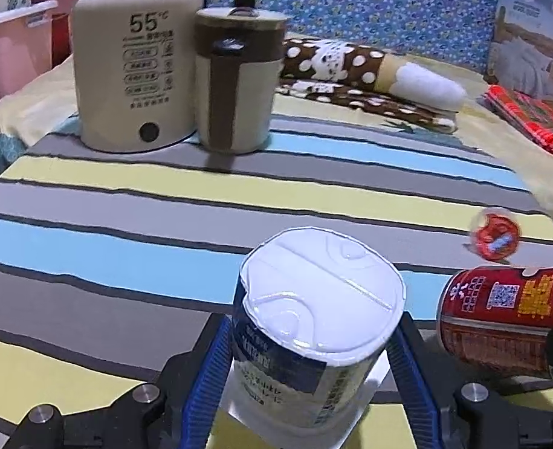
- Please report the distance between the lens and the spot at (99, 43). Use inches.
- 11.0 inches
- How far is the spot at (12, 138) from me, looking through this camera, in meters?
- 0.495 meters
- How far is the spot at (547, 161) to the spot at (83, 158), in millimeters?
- 870 millimeters
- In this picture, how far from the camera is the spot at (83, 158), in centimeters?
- 32.8 centimeters
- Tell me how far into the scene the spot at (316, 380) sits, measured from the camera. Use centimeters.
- 9.0 centimeters
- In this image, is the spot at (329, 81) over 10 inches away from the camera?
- Yes
